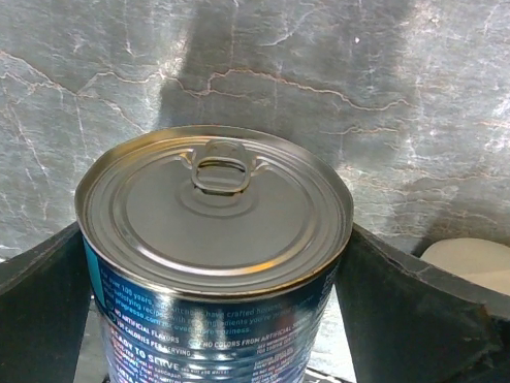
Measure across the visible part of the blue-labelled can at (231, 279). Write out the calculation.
Physical size ≈ 7.1 cm
Endpoints: (91, 279), (332, 279)
Apparent size = 332 − 91 = 241 px
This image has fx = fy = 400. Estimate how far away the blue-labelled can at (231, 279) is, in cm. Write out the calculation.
Distance = focal length × physical size / apparent size = 400 × 7.1 / 241 = 11.8 cm
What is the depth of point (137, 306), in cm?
10.8
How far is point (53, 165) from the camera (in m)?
0.19
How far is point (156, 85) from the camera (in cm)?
15.8
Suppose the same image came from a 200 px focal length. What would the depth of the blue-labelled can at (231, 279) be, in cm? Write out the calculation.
Distance = focal length × physical size / apparent size = 200 × 7.1 / 241 = 5.9 cm
